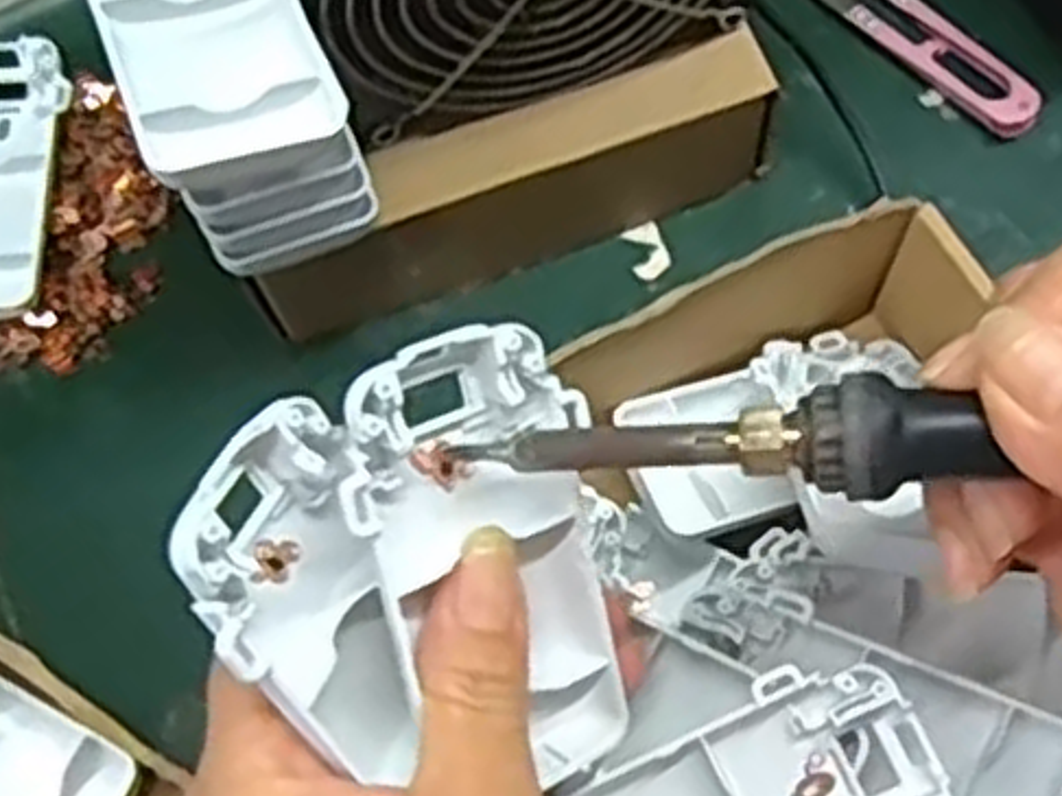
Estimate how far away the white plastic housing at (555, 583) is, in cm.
28.1
